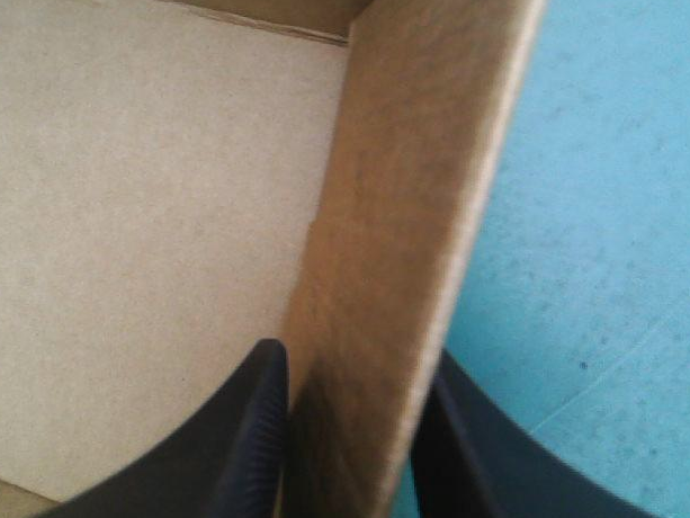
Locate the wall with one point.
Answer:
(423,193)

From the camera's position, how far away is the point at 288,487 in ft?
0.42

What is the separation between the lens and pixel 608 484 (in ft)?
0.55

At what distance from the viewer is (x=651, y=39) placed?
0.17 meters

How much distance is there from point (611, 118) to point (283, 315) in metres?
0.12

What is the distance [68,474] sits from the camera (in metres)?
0.19

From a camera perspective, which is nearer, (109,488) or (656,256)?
(109,488)

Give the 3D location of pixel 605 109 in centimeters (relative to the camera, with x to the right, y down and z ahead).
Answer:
(7.9, -4.6, 17.0)

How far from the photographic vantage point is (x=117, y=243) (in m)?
0.19

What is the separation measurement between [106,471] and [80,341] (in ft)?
0.14

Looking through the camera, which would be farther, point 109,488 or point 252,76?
point 252,76

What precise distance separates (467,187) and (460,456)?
0.04m

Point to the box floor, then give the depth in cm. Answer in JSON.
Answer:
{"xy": [143, 215], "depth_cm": 18.8}

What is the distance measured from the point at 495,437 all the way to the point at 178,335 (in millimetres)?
128

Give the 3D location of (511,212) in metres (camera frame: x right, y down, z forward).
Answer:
(0.052, -0.015, 0.173)

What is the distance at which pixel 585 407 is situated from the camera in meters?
0.17

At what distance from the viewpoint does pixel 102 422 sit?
0.619 ft

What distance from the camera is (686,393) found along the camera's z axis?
166mm
